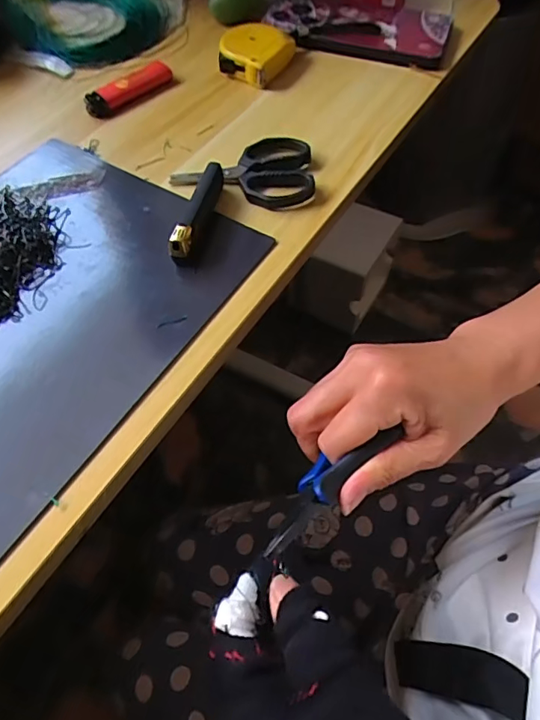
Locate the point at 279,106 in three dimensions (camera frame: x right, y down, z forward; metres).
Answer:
(0.008, -0.203, 0.406)

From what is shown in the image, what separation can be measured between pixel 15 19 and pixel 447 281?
1.20 m

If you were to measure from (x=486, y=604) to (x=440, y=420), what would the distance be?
0.16 meters

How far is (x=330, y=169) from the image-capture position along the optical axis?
368mm

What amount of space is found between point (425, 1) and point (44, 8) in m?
0.40

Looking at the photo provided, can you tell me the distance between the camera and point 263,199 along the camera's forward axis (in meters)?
0.34

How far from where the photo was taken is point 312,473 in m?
0.28

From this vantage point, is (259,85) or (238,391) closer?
(259,85)

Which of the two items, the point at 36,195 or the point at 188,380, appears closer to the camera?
the point at 188,380

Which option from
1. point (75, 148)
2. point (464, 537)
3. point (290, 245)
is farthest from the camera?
point (464, 537)

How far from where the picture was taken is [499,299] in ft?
4.53

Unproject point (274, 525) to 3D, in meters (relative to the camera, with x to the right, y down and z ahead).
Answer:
(0.004, 0.166, 0.505)

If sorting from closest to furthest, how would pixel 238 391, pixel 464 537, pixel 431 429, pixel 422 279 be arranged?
pixel 431 429 → pixel 464 537 → pixel 238 391 → pixel 422 279

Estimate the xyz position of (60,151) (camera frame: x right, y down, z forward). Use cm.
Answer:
(-15.5, -15.5, 37.5)

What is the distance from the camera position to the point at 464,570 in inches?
14.90

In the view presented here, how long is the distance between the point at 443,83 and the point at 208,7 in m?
0.23

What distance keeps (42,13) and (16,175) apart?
0.770ft

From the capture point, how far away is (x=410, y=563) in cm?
45.6

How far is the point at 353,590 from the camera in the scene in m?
0.47

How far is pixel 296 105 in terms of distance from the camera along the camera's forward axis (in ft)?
1.34

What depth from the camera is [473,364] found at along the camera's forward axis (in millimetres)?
290

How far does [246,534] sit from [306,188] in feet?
1.12

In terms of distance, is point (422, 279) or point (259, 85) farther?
point (422, 279)
